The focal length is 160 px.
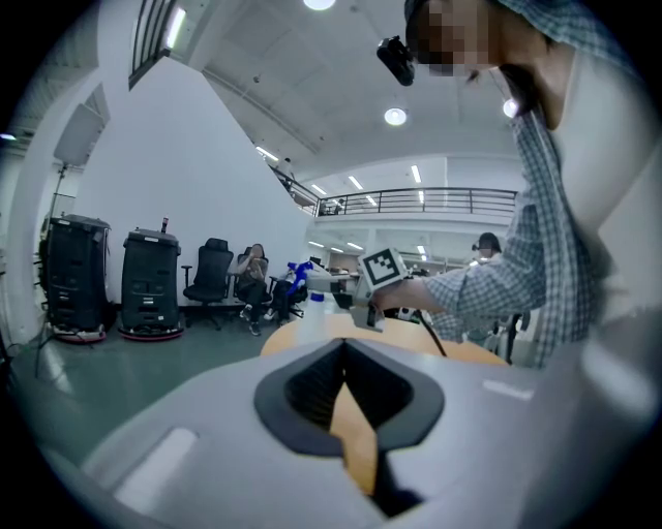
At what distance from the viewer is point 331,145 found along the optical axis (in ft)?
16.23

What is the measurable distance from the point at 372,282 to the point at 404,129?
558.1 centimetres

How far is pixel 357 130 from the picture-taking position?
13.454ft

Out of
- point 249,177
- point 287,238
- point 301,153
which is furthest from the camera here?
point 301,153

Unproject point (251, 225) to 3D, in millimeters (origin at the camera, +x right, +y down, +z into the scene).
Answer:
(-1336, -578, 2286)

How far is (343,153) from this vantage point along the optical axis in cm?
479.4

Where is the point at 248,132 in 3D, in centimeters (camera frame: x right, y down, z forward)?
(-315.0, -470.1, 426.5)

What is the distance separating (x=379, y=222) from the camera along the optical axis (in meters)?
4.00

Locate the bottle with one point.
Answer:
[310, 307]

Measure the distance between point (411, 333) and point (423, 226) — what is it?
3401mm

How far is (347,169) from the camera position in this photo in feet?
16.25

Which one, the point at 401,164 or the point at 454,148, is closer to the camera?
the point at 454,148

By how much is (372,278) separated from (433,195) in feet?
15.17

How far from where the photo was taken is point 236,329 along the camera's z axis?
5.617 ft

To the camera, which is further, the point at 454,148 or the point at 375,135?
the point at 375,135

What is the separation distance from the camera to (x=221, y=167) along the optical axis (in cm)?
170.7

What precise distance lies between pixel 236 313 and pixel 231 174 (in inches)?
82.43

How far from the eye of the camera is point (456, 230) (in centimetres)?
300.0
